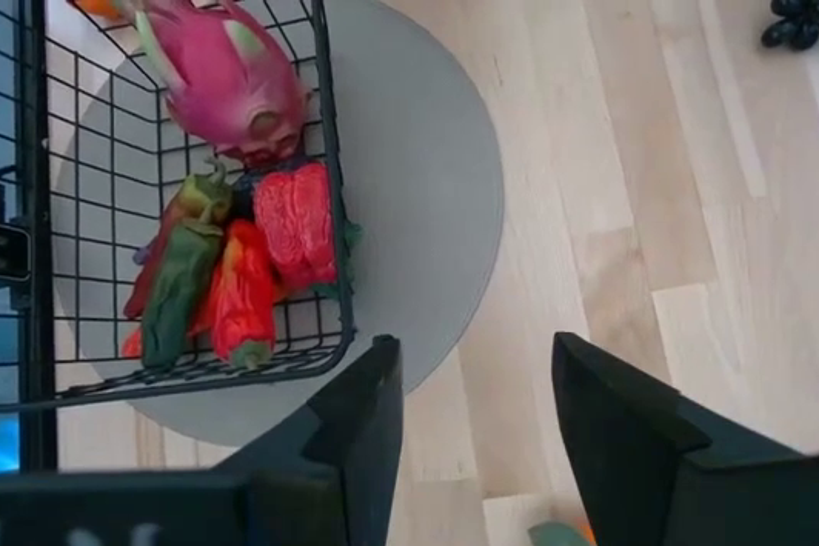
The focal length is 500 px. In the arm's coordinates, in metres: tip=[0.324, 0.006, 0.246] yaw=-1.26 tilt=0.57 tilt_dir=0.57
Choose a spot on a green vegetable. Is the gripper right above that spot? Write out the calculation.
Green vegetable: at (191, 253)
Where the gripper would land: (500, 368)
Gap right in the picture ≈ -0.191 m
Gap up in the picture ≈ 0.071 m
Picture right, in the arm's axes = (cos(yaw), sin(yaw)) = (cos(-1.26), sin(-1.26)) = (0.306, -0.952)
Picture up, in the arm's axes = (-sin(yaw), cos(yaw)) = (0.952, 0.306)
Move = gap right × picture right + gap up × picture up = -0.191 × (0.306, -0.952) + 0.071 × (0.952, 0.306) = (0.009, 0.204) m
Goal = tip + move = (0.324, 0.006) + (0.009, 0.204) = (0.333, 0.210) m
Length of the move = √(0.009² + 0.204²) = 0.204 m
Lined up (within 0.02 m)? 0.204 ≥ 0.02, so no
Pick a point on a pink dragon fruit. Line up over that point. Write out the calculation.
Pink dragon fruit: at (236, 94)
Where the gripper would land: (500, 368)
Gap right in the picture ≈ -0.162 m
Gap up in the picture ≈ 0.172 m
Picture right, in the arm's axes = (cos(yaw), sin(yaw)) = (cos(-1.26), sin(-1.26)) = (0.306, -0.952)
Picture up, in the arm's axes = (-sin(yaw), cos(yaw)) = (0.952, 0.306)
Move = gap right × picture right + gap up × picture up = -0.162 × (0.306, -0.952) + 0.172 × (0.952, 0.306) = (0.114, 0.207) m
Goal = tip + move = (0.324, 0.006) + (0.114, 0.207) = (0.438, 0.213) m
Length of the move = √(0.114² + 0.207²) = 0.236 m
Already lined up (within 0.02 m)? 0.236 ≥ 0.02, so no
